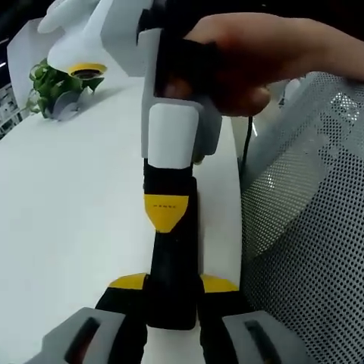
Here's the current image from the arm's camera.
Question: From this vantage point, how far off is the black remote control @ x=170, y=258?
(A) 10.9 cm
(B) 17.4 cm
Answer: (A)

Question: The surface at x=132, y=176 — depth?
(A) 42.6 cm
(B) 20.2 cm
(C) 90.1 cm
Answer: (B)

Question: i need the depth for the surface at x=119, y=96
(A) 11.5 cm
(B) 23.9 cm
(C) 103.8 cm
(D) 49.8 cm
Answer: (D)

Question: depth from camera for the white table @ x=44, y=227
(A) 7.7 cm
(B) 13.9 cm
Answer: (B)

Question: Which is farther out, the surface at x=229, y=271 or the surface at x=49, y=189?
(A) the surface at x=229, y=271
(B) the surface at x=49, y=189
Answer: (B)

Question: Is the surface at x=227, y=211 at a shallower depth than the surface at x=159, y=280?
(A) No
(B) Yes
Answer: (A)

Question: The white table @ x=44, y=227 and the black remote control @ x=170, y=258: distance?
(A) 16.4 cm
(B) 10.7 cm
(C) 7.0 cm
Answer: (A)

